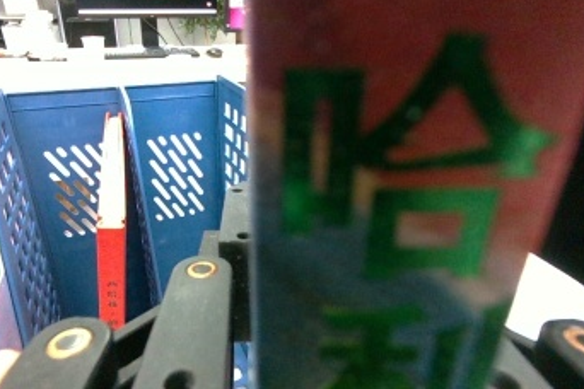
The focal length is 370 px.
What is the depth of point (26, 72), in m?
1.27
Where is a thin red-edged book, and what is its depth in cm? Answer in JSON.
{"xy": [110, 207], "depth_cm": 16.8}
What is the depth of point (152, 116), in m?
0.32
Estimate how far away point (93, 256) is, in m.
0.35
